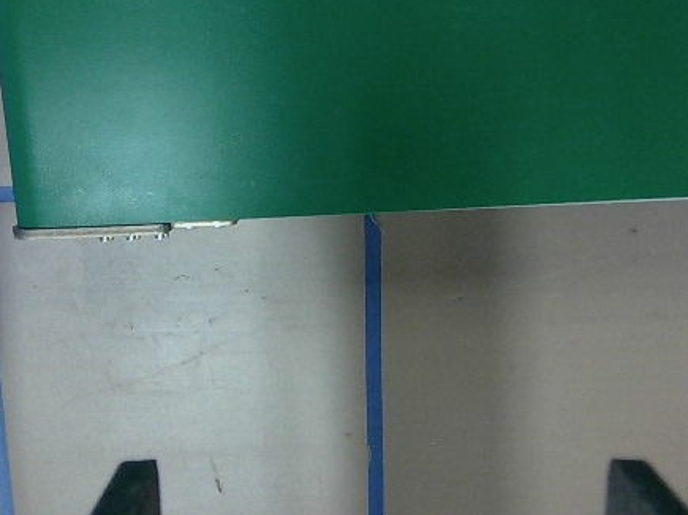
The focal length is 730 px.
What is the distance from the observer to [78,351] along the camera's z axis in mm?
450

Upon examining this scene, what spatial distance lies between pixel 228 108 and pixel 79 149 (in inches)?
2.99

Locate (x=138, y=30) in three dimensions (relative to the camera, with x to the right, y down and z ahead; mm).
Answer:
(-98, -108, 342)

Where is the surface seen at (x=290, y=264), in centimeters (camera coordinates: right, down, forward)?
(-3.2, 0.4, 44.1)

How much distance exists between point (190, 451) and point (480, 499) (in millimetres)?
187

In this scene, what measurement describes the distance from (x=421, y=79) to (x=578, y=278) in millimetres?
174

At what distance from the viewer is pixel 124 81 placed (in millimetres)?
348

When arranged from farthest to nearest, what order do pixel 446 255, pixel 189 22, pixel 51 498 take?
pixel 51 498
pixel 446 255
pixel 189 22

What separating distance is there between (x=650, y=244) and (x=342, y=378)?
0.205 meters

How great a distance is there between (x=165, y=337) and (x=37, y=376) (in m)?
0.083

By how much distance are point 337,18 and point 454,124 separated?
0.077 m

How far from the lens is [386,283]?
445 millimetres

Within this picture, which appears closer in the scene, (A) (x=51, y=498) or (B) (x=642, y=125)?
(B) (x=642, y=125)

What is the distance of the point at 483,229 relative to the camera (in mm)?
439

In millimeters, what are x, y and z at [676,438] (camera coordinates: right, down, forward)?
(211, 115, 477)

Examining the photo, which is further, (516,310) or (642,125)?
(516,310)

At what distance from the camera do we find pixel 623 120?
14.08 inches

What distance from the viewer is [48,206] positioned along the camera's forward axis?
0.361 m

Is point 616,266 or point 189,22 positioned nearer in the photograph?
point 189,22

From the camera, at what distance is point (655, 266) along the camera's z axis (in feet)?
1.470

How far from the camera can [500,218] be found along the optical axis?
1.436 feet

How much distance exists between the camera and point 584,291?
45.0cm

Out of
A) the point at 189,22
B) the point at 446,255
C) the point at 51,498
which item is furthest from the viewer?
the point at 51,498
